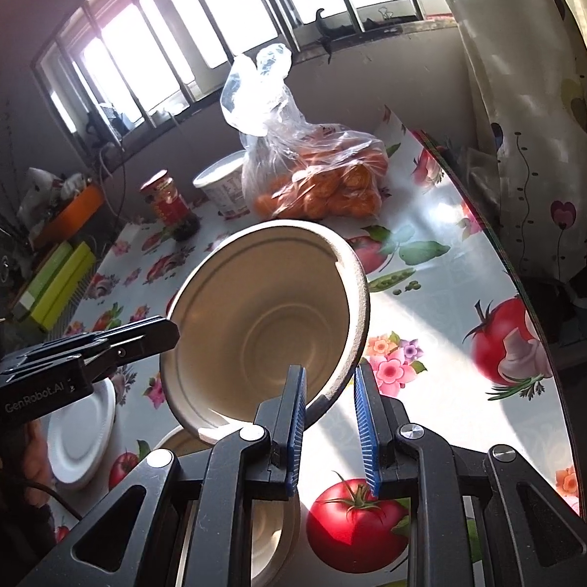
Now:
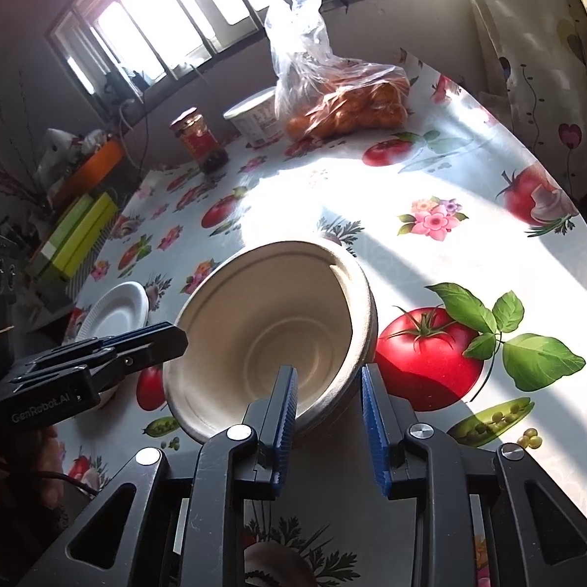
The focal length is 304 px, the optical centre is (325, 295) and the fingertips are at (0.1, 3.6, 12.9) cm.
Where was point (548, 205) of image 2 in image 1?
[520, 358]
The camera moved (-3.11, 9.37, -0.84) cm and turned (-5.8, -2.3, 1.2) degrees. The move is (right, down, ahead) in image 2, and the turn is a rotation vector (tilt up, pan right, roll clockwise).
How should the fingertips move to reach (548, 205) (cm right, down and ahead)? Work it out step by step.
In image 1: (520, 358)
Lens distortion: too large to triangulate
Depth by eye ≈ 18.2 cm
Right of the camera ≈ 17.4 cm
Down from the camera ≈ -7.0 cm
Offset = (right, down, depth) - fingertips = (17.4, -7.0, 18.2) - (0.1, 3.6, 12.9) = (17.3, -10.6, 5.3) cm
Between the fingers? no
